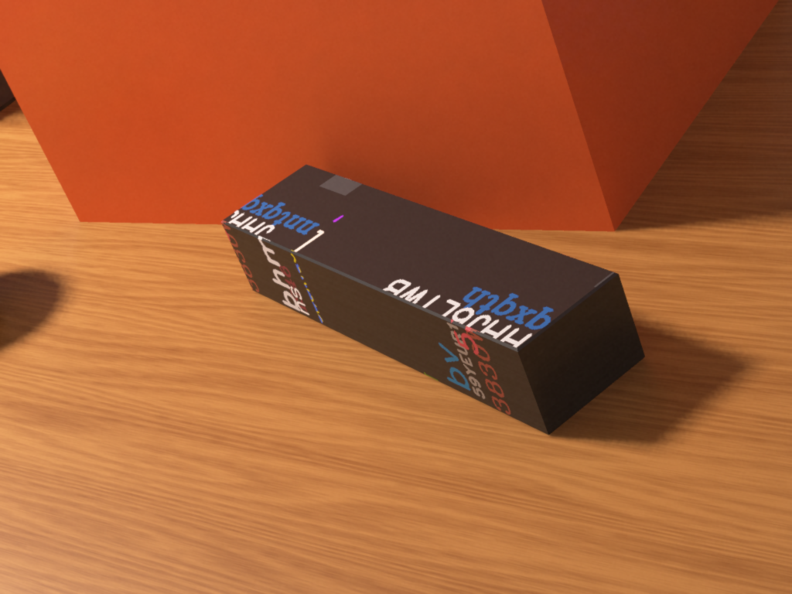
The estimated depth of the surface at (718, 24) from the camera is 69 centimeters.
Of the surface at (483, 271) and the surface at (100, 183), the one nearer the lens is the surface at (483, 271).
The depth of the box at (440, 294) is 55 centimeters.
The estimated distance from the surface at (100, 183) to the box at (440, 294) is 27 centimeters.
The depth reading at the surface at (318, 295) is 62 centimeters.
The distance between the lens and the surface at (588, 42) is 60 centimeters.
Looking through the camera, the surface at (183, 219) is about 75 centimeters away.
